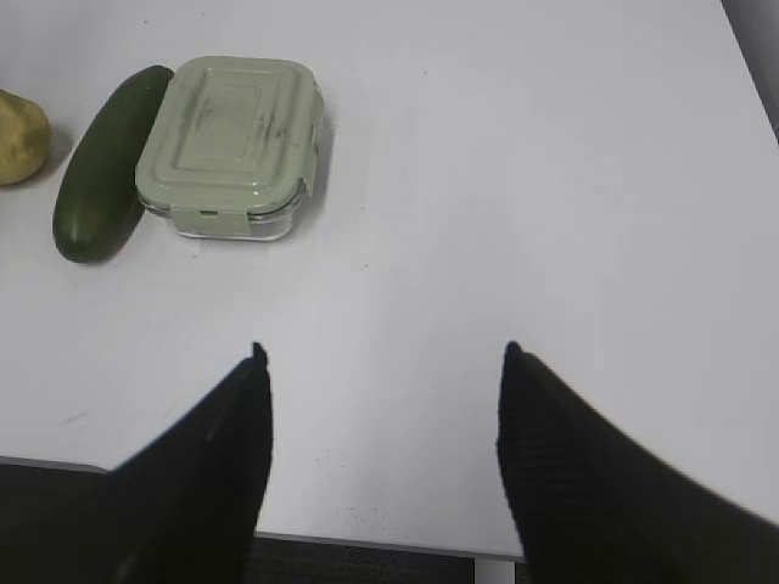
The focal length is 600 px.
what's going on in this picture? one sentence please a white table holds a glass container with a pale green lid, a cucumber and part of a yellowish round item, with two dark gripper fingers in the foreground.
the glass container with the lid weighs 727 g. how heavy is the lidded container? it weighs 727 g.
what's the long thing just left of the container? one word cucumber
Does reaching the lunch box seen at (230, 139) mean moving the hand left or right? left
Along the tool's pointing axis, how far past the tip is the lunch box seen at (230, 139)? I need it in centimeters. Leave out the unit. 28.7
